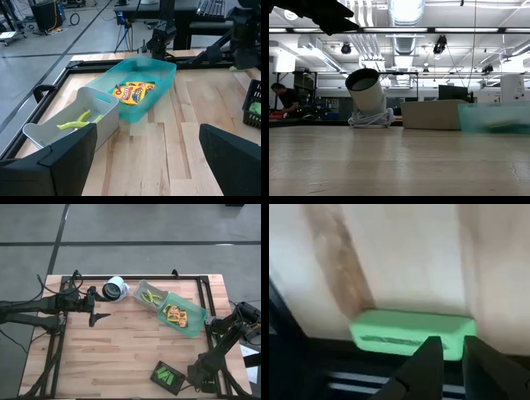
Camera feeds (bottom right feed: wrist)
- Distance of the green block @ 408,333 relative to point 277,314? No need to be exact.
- 8 cm.
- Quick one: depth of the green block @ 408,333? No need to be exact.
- 15 cm.
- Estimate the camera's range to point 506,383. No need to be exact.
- 7 cm.
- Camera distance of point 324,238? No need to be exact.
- 13 cm.
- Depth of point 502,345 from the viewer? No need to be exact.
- 15 cm.
